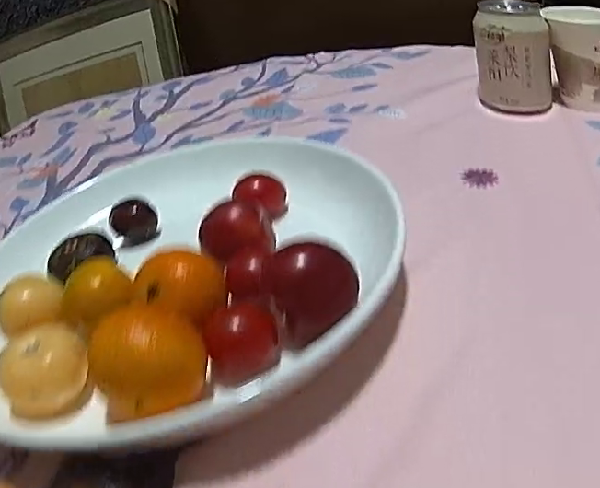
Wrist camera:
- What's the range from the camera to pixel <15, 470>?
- 21.9 centimeters or so.
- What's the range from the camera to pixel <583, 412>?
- 19.8 centimeters or so.
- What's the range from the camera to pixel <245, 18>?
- 133.2 centimeters or so.
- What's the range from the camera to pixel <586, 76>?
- 42.9 centimeters or so.
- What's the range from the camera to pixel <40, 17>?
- 151.4 centimeters or so.
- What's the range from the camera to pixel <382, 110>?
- 48.7 centimeters or so.
